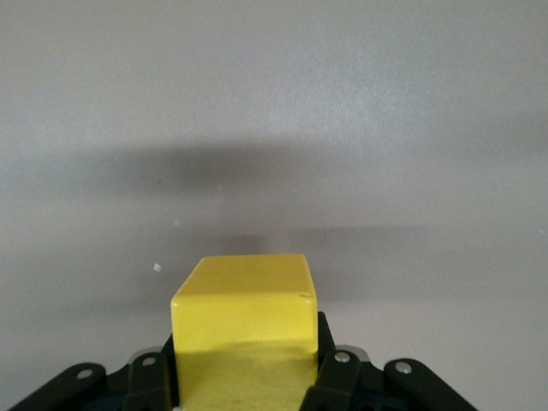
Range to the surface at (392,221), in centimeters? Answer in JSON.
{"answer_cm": 20.6}
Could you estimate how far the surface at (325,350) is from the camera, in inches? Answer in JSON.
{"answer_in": 4.8}
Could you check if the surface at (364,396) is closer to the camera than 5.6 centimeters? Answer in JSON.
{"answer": false}
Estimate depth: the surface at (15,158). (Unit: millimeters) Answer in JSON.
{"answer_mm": 200}
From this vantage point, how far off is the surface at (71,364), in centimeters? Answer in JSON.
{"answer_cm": 22.9}
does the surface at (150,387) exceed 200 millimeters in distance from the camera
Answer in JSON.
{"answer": false}
